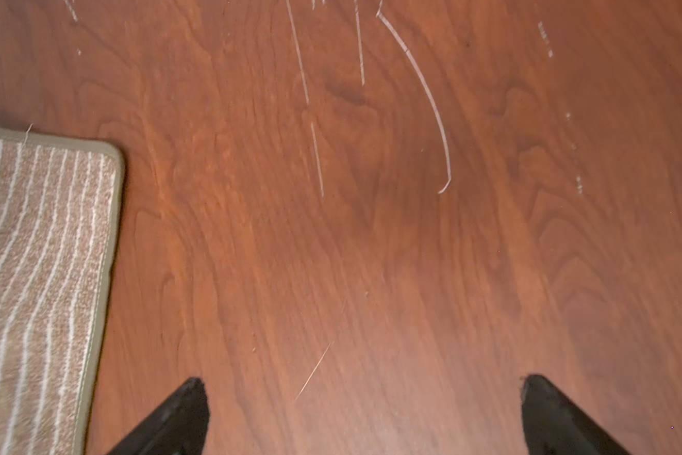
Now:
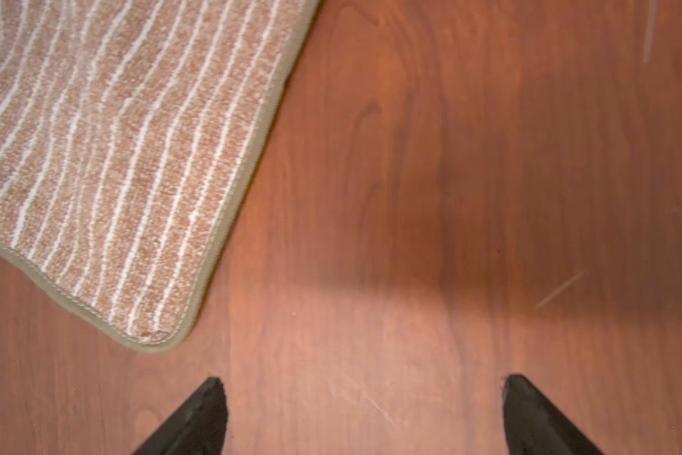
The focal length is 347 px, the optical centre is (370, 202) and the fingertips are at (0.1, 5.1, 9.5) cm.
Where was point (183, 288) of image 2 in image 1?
[64, 450]
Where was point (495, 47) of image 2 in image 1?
[233, 212]
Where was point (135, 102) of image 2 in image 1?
out of view
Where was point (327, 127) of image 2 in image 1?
[142, 298]
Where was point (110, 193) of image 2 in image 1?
out of view
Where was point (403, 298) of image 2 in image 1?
[214, 414]
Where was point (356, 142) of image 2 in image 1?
[163, 304]
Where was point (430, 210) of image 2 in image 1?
[218, 340]
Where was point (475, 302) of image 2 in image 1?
[261, 402]
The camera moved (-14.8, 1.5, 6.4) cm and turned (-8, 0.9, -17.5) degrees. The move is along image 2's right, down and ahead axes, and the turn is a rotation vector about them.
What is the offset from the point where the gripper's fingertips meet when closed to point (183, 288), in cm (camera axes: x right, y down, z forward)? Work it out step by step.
In image 1: (64, 450)
Lens distortion: small
Without the rotation = (64, 450) rotated by (8, -0.9, 17.5) degrees = (24, 292)
Shift in x = 24 − 183 = -159 px
Pixels from centre = 24 − 370 = -346 px
Depth = (focal length × move right − pixels from centre × move ahead) / shift = (347 × (-14.8) − (-346) × 6.4) / (-159) = (-5135.6 − (-2214.4)) / (-159) = -2921.2 / (-159) = 18.4 cm
Right of the camera ≈ -9.9 cm
Down from the camera ≈ 4.3 cm
From the fingertips = (right, down, depth) − fingertips = (-9.9, 4.3, 18.4) − (0.1, 5.1, 9.5) = (-10.0, -0.8, 8.9) cm
Would closing now pinch that exact spot? no
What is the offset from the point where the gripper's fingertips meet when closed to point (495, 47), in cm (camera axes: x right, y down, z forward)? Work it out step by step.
In image 1: (233, 212)
Lens distortion: small
Without the rotation = (233, 212) rotated by (8, -0.9, 17.5) degrees = (236, 121)
Shift in x = 236 − 495 = -259 px
Pixels from centre = 236 − 370 = -134 px
Depth = (focal length × move right − pixels from centre × move ahead) / shift = (347 × (-14.8) − (-134) × 6.4) / (-259) = (-5135.6 − (-857.6)) / (-259) = -4278 / (-259) = 16.5 cm
Right of the camera ≈ 6.0 cm
Down from the camera ≈ -6.9 cm
From the fingertips = (right, down, depth) − fingertips = (6.0, -6.9, 16.5) − (0.1, 5.1, 9.5) = (5.9, -12.0, 7.0) cm
Would closing now pinch that exact spot? no
